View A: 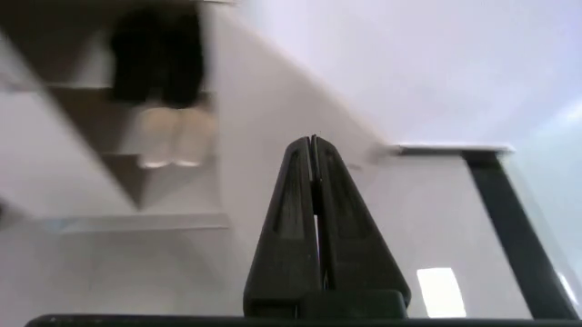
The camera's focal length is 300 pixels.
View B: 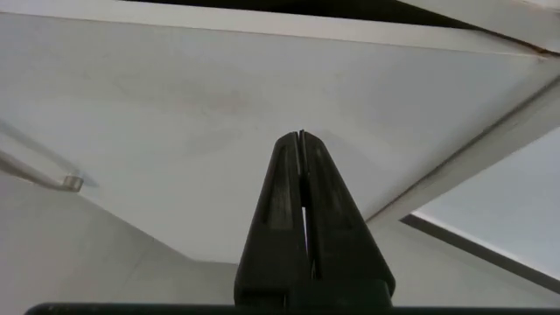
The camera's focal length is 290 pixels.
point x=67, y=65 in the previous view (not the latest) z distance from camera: 21.8 inches.
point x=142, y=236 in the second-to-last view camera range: 35.7 inches.
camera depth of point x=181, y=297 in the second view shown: 28.1 inches.
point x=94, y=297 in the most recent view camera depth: 28.1 inches.
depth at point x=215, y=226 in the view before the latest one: 37.2 inches.
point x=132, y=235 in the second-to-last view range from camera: 35.7 inches.
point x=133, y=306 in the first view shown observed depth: 32.6 inches.
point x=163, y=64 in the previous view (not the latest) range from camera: 21.5 inches.
